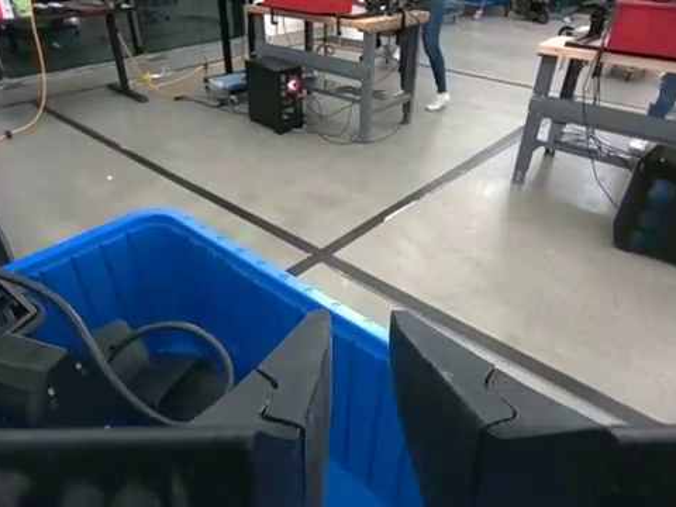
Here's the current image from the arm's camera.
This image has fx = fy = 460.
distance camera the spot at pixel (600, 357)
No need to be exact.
Roughly 1.8 metres
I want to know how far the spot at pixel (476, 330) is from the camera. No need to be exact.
Roughly 1.9 metres
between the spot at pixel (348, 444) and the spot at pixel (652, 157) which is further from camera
The spot at pixel (652, 157)
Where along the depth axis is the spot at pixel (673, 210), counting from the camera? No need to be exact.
Roughly 2.1 metres
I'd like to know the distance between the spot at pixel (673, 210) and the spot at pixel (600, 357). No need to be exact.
Roughly 0.9 metres
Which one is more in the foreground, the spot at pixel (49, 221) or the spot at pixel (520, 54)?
The spot at pixel (49, 221)
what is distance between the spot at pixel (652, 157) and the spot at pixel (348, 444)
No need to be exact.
Roughly 2.3 metres
